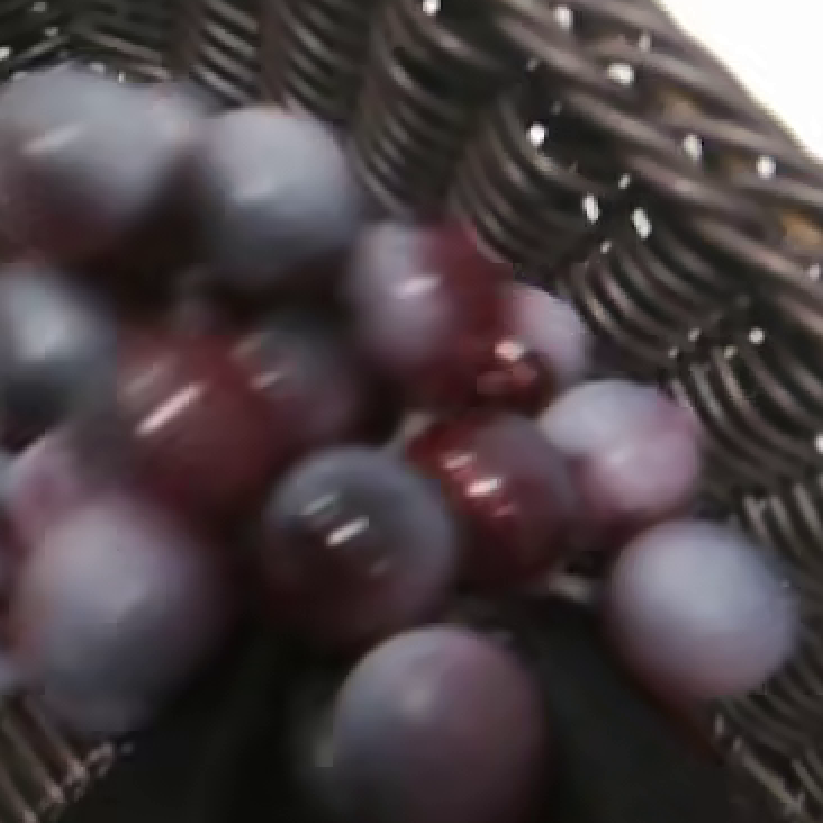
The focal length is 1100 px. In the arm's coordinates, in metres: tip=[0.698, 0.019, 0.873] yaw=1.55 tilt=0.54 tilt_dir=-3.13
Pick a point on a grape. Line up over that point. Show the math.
Grape: pixel (342, 583)
Where the gripper would land: (399, 705)
Error right in the picture ≈ -0.004 m
Error up in the picture ≈ 0.013 m
Picture right, in the arm's axes = (cos(yaw), sin(yaw)) = (cos(1.55), sin(1.55)) = (0.021, 1.000)
Picture up, in the arm's axes = (-sin(yaw), cos(yaw)) = (-1.000, 0.021)
Move = error right × picture right + error up × picture up = -0.004 × (0.021, 1.000) + 0.013 × (-1.000, 0.021) = (-0.013, -0.004) m
New position = tip + move = (0.698, 0.019) + (-0.013, -0.004) = (0.685, 0.015) m
Distance to move = √((-0.013)² + (-0.004)²) = 0.014 m
Lined up before the move (within 0.02 m)? 0.014 < 0.02, so yes
